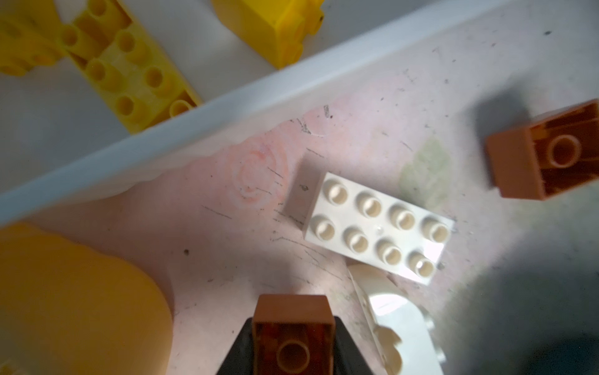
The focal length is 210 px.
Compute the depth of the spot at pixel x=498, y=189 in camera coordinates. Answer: 112 millimetres
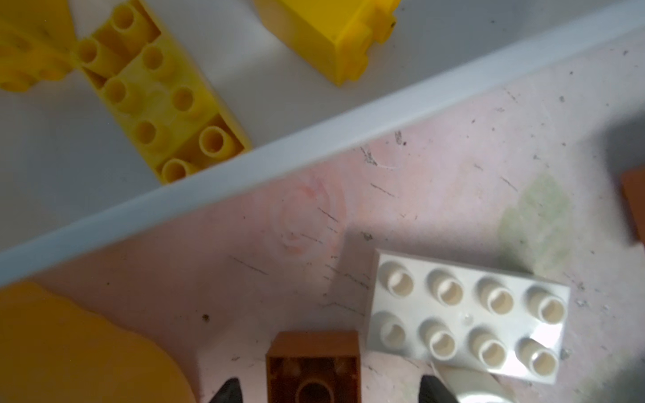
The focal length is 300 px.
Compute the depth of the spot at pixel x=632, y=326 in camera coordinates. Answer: 110 millimetres
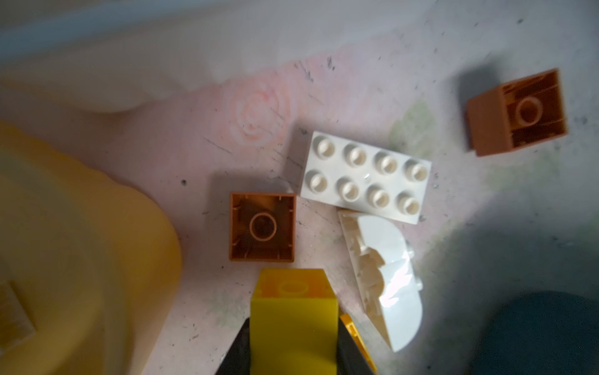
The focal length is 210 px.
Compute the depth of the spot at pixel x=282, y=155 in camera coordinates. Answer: 118 millimetres
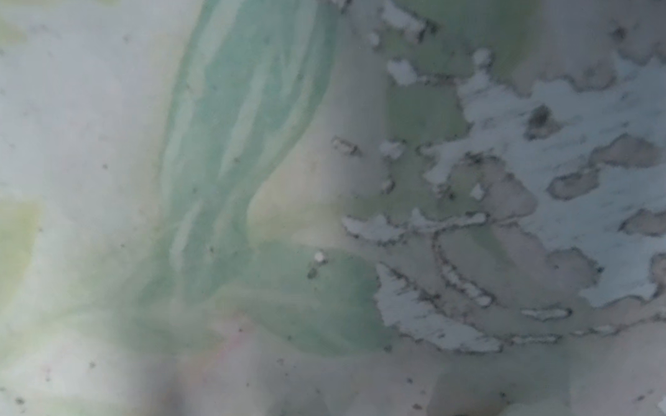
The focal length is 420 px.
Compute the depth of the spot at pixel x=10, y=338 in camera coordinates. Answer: 71 millimetres
